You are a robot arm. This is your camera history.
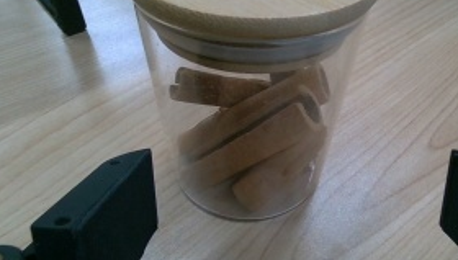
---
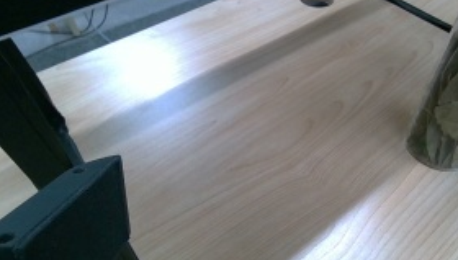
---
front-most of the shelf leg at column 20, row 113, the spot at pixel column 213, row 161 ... The shelf leg at column 20, row 113.
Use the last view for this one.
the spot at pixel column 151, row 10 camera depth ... 1583 millimeters.
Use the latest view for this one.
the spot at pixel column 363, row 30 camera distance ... 459 millimeters.
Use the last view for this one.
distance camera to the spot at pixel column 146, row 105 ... 391 millimeters.
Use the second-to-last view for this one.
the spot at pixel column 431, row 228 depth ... 138 millimeters.
